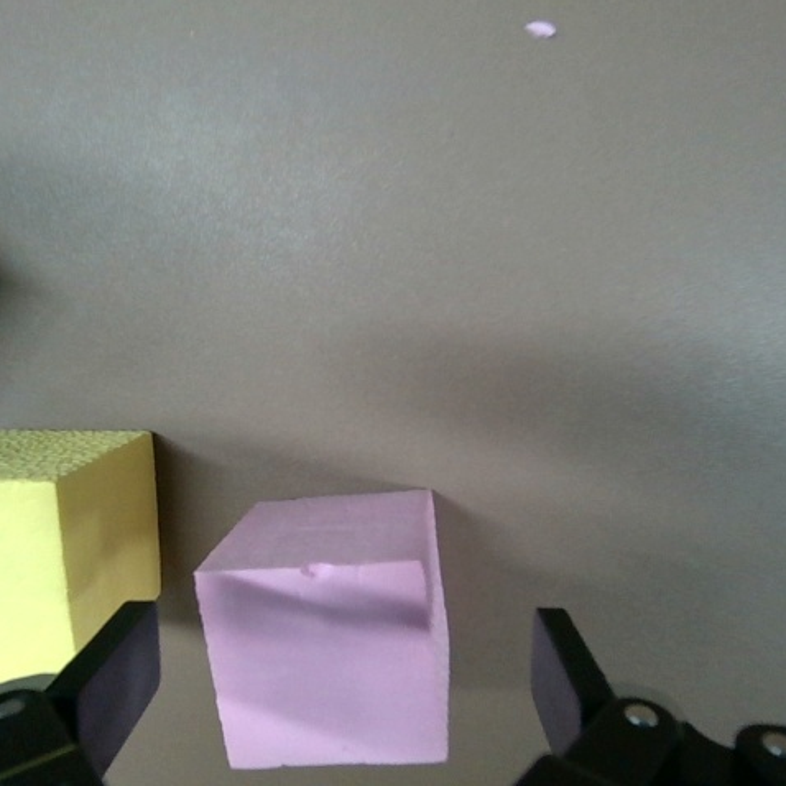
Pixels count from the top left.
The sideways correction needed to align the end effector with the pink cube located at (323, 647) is 0.7 centimeters to the left.
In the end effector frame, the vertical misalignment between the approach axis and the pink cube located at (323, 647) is 0.5 centimeters down.
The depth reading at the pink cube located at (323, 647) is 17.0 centimeters.
